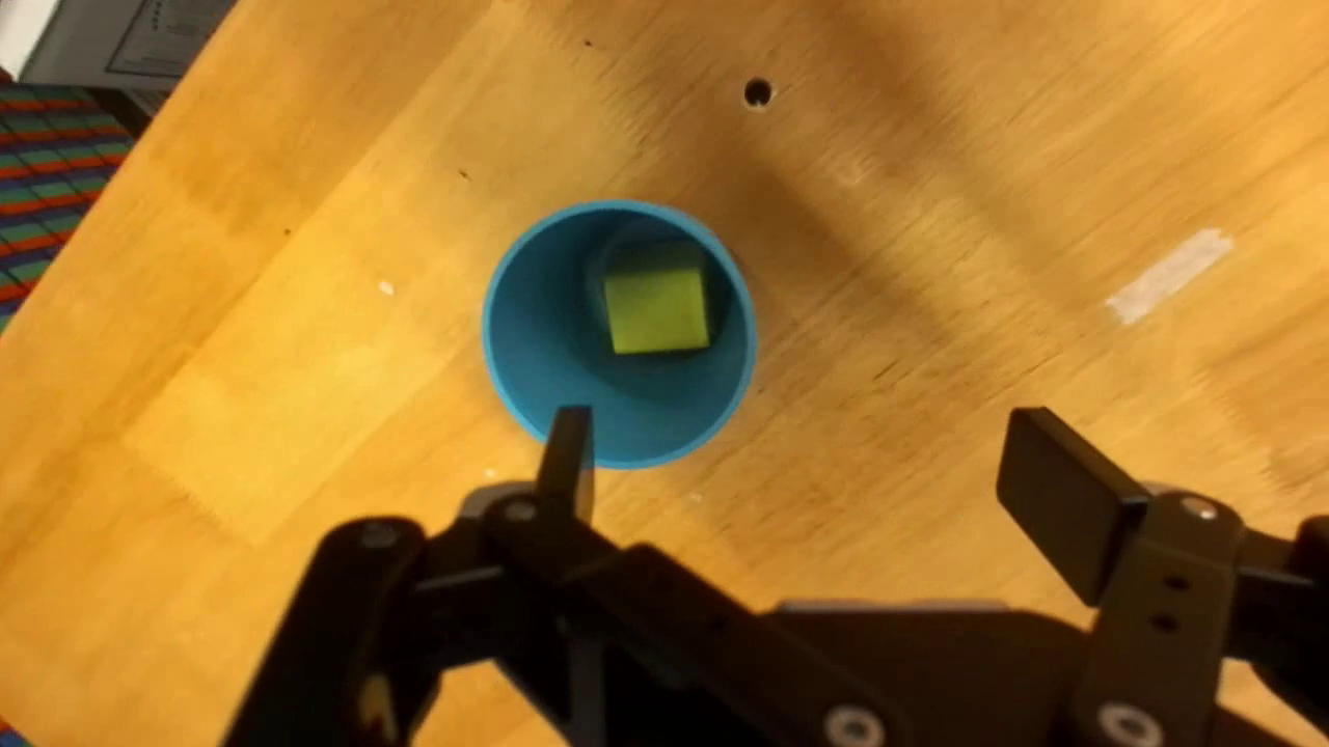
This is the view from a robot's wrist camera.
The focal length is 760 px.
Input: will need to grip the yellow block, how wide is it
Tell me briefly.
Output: Maybe 3.5 centimeters.
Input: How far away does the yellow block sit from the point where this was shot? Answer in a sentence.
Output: Its depth is about 25.9 centimeters.
